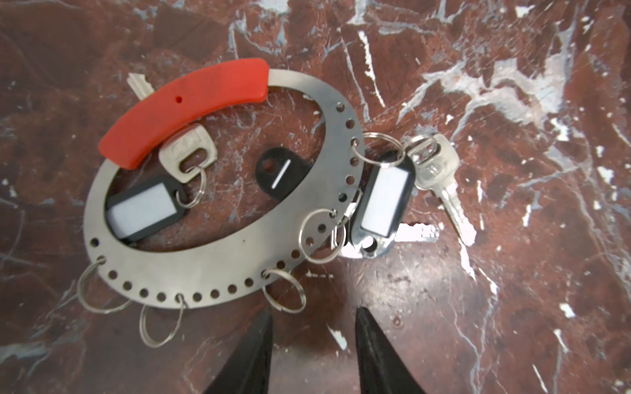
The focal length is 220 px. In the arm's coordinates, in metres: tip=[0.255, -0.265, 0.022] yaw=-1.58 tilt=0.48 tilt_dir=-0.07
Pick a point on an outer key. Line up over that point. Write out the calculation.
Outer key: at (437, 174)
Spot straight below the gripper: (311, 306)
Offset right in the image: about 0.061 m
Offset up in the image: about 0.061 m
Image right, in the arm's axes = (cos(yaw), sin(yaw)) = (cos(-1.58), sin(-1.58)) = (-0.009, -1.000)
Image up, in the arm's axes = (-sin(yaw), cos(yaw)) = (1.000, -0.009)
Move = offset right * image right + offset up * image up = 0.061 * (-0.009, -1.000) + 0.061 * (1.000, -0.009) = (0.060, -0.062) m
New position = tip + move = (0.255, -0.265) + (0.060, -0.062) = (0.315, -0.327) m
Distance to move = sqrt(0.060^2 + (-0.062)^2) = 0.086 m
Lined up before the move (within 0.02 m)? 0.086 >= 0.02, so no
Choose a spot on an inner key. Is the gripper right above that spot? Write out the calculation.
Inner key: at (187, 153)
Spot straight below the gripper: (311, 306)
Offset right in the image: about -0.059 m
Offset up in the image: about 0.069 m
Image right, in the arm's axes = (cos(yaw), sin(yaw)) = (cos(-1.58), sin(-1.58)) = (-0.009, -1.000)
Image up, in the arm's axes = (-sin(yaw), cos(yaw)) = (1.000, -0.009)
Move = offset right * image right + offset up * image up = -0.059 * (-0.009, -1.000) + 0.069 * (1.000, -0.009) = (0.070, 0.058) m
New position = tip + move = (0.255, -0.265) + (0.070, 0.058) = (0.325, -0.207) m
Distance to move = sqrt(0.070^2 + 0.058^2) = 0.091 m
Lined up (within 0.02 m)? 0.091 >= 0.02, so no
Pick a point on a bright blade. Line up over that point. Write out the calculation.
Bright blade: at (420, 231)
Spot straight below the gripper: (311, 306)
Offset right in the image: about 0.054 m
Offset up in the image: about 0.033 m
Image right, in the arm's axes = (cos(yaw), sin(yaw)) = (cos(-1.58), sin(-1.58)) = (-0.009, -1.000)
Image up, in the arm's axes = (-sin(yaw), cos(yaw)) = (1.000, -0.009)
Move = offset right * image right + offset up * image up = 0.054 * (-0.009, -1.000) + 0.033 * (1.000, -0.009) = (0.033, -0.054) m
New position = tip + move = (0.255, -0.265) + (0.033, -0.054) = (0.288, -0.319) m
Distance to move = sqrt(0.033^2 + (-0.054)^2) = 0.063 m
Lined up before the move (within 0.02 m)? 0.063 >= 0.02, so no
